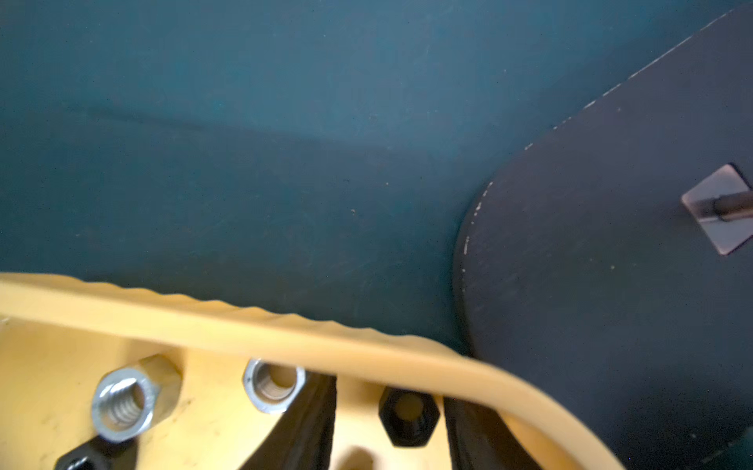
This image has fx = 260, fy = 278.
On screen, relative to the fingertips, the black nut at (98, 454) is lower.
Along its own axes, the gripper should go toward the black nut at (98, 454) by 102 mm to the left and 21 mm down.
